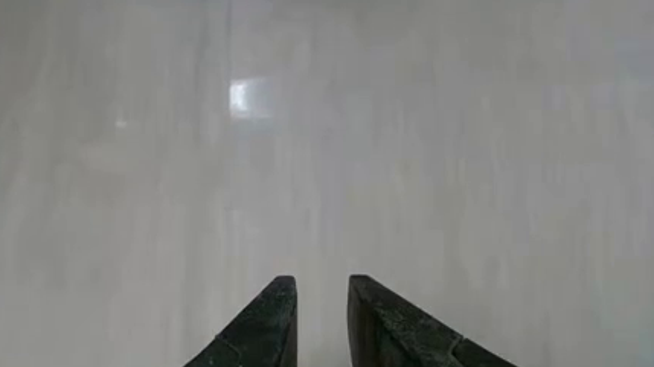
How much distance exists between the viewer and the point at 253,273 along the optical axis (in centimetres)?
19.4

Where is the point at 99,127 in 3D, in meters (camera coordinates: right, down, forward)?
(-0.104, -0.026, 0.219)

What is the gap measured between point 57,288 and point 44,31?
0.440ft

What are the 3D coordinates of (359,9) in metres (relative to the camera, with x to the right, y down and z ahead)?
(0.014, -0.083, 0.244)

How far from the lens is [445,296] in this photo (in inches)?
7.55

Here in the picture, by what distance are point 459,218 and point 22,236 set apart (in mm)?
184

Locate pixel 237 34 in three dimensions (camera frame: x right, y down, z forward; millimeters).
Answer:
(-44, -72, 239)

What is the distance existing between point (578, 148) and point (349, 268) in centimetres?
10.8

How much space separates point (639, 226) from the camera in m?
0.204

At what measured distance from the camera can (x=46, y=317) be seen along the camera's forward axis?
18.5 centimetres

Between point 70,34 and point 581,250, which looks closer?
point 581,250

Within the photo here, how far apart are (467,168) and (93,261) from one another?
0.160m

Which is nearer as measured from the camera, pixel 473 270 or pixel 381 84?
pixel 473 270

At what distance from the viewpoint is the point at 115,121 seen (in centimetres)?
22.1

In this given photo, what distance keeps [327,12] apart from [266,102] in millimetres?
56

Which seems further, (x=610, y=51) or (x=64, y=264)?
(x=610, y=51)

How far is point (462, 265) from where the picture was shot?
19.7 centimetres

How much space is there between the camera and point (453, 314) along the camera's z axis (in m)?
0.189

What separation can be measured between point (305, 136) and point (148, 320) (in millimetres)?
101

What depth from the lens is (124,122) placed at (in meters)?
0.220

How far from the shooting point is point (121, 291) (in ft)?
0.624
